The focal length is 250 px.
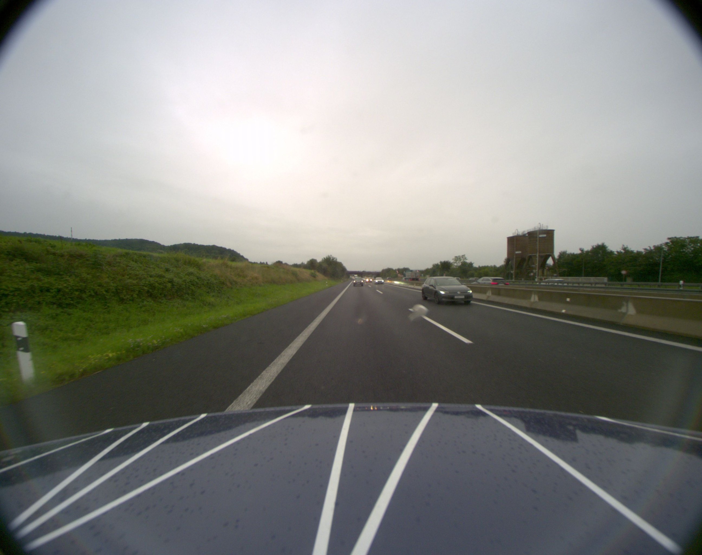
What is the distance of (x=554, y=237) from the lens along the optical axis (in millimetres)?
69995

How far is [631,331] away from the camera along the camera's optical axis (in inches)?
256

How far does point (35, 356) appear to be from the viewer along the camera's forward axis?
549 centimetres

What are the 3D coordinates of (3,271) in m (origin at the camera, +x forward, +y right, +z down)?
(7.19, -10.19, -0.24)

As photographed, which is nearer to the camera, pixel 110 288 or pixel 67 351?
pixel 67 351

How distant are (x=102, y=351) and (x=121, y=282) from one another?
5589 millimetres

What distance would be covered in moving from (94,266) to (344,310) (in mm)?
10302

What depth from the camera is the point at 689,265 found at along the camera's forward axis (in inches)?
1943

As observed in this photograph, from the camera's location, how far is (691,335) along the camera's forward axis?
546 centimetres

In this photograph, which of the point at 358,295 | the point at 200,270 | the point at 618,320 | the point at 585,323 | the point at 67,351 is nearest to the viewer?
the point at 67,351

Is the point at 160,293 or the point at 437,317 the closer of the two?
the point at 437,317

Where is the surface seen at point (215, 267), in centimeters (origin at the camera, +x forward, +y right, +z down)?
(1940, -1074, -104)

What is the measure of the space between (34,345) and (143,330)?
8.00 ft

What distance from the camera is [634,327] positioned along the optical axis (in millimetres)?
6506

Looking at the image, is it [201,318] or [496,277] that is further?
[496,277]

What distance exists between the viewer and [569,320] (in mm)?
8201

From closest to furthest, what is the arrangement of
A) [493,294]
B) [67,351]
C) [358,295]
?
[67,351] → [493,294] → [358,295]

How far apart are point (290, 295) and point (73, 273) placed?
15.5 meters

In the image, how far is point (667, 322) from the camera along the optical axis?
5.92 metres

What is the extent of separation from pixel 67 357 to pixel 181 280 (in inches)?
333

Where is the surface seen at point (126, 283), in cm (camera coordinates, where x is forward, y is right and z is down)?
(1005, -920, 13)

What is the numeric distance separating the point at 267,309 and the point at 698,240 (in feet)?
267

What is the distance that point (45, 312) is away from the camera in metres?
7.13
